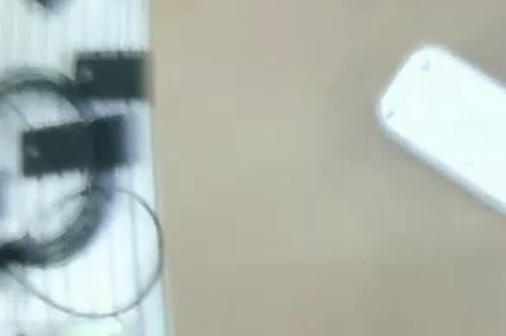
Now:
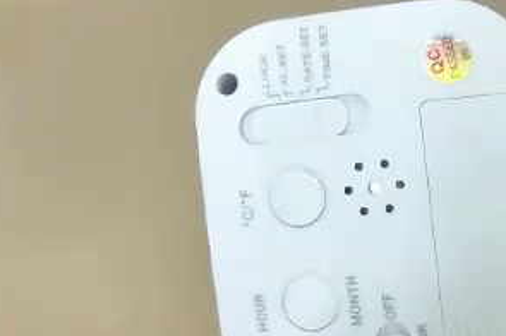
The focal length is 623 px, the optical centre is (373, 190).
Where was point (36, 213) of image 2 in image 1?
[217, 124]
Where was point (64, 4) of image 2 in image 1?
out of view
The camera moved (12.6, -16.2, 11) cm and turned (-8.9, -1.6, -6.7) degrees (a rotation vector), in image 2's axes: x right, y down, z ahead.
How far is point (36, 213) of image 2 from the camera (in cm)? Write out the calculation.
Match in image 1: (217, 124)
Lens distortion: too large to triangulate
Depth ≈ 38.3 cm
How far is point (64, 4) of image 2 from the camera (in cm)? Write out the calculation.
Match in image 1: out of view, so can't triangulate
Depth ≈ 37.4 cm
